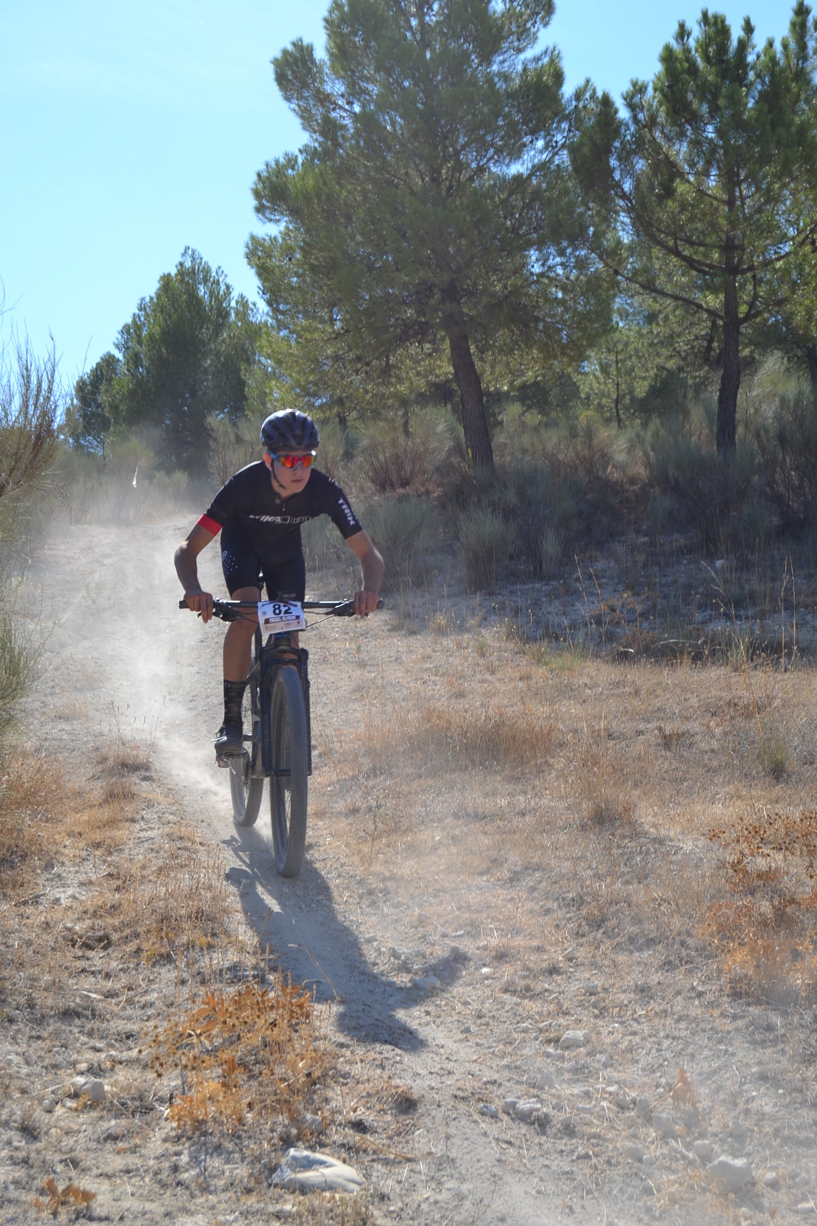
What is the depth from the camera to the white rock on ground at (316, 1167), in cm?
234.8
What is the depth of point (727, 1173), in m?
2.438
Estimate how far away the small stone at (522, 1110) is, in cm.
278.3
